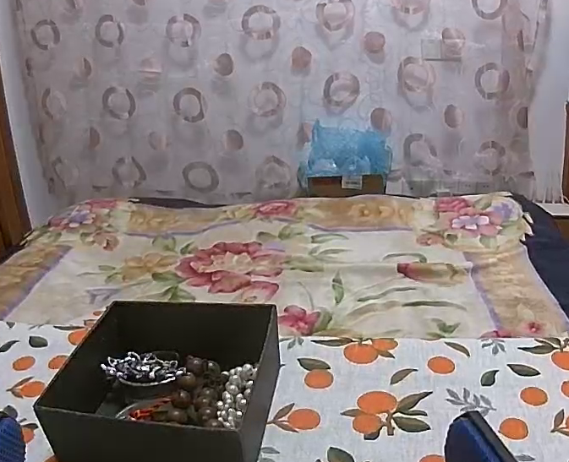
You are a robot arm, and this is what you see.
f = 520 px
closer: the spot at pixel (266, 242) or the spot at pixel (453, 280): the spot at pixel (453, 280)
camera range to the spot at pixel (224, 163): 221 cm
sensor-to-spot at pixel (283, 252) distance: 126 cm
